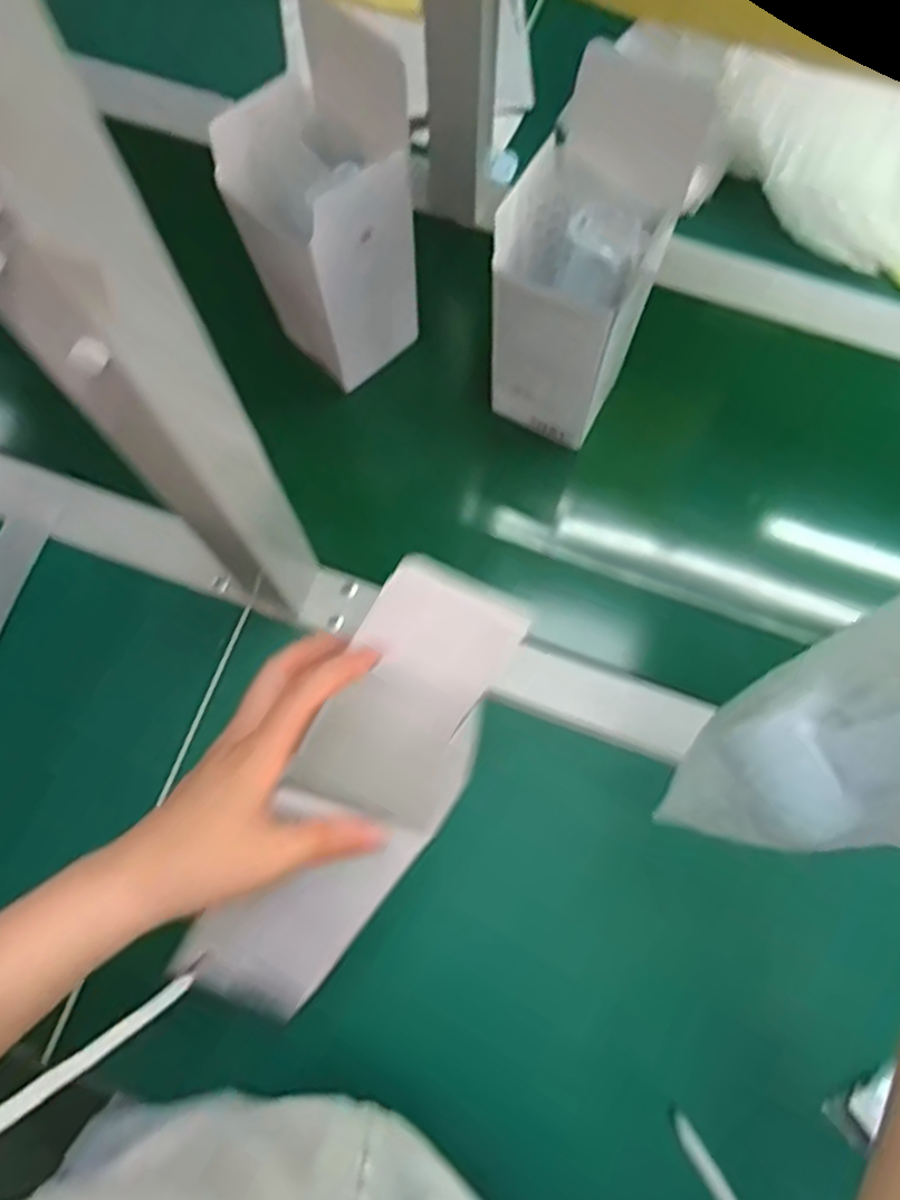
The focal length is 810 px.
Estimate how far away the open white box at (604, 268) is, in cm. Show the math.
Opposite edges: (677, 66), (509, 421)
Real size ≈ 23.7 cm
Size in pixels = √((677 - 509)² + (421 - 66)²) = 393 px
Distance = focal length × real size / size in pixels = 810 × 23.7 / 393 = 48.8 cm
